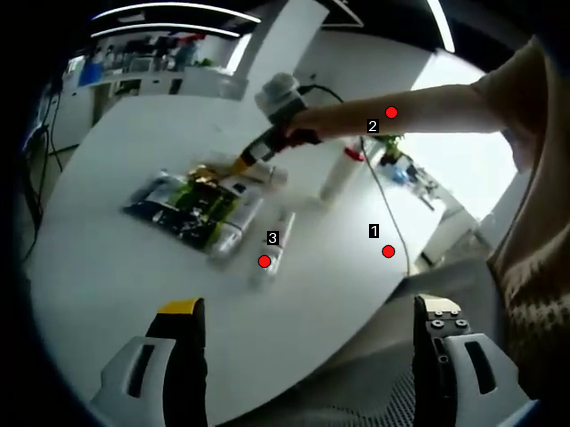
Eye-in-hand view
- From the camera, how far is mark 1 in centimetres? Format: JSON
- {"value_cm": 37.2}
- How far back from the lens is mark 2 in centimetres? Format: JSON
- {"value_cm": 22.1}
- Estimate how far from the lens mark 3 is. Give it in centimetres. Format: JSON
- {"value_cm": 20.4}
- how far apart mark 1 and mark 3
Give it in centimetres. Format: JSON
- {"value_cm": 28.3}
